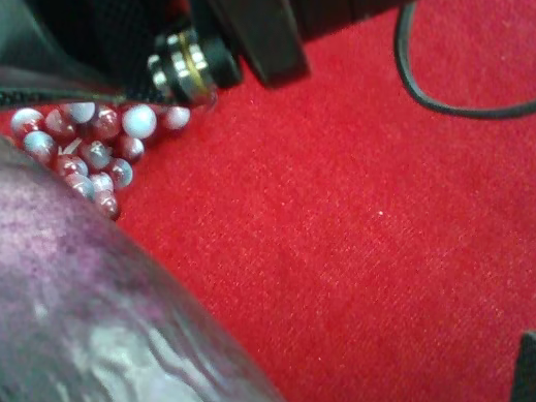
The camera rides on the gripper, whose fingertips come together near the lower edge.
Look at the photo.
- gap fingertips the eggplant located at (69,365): 43 mm
